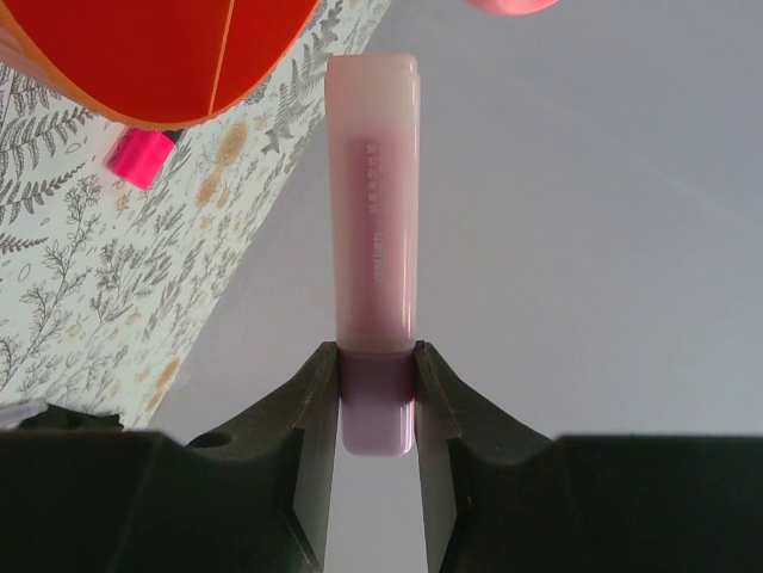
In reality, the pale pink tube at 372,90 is 0.9 inches wide.
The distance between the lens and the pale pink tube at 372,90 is 4.3 inches.
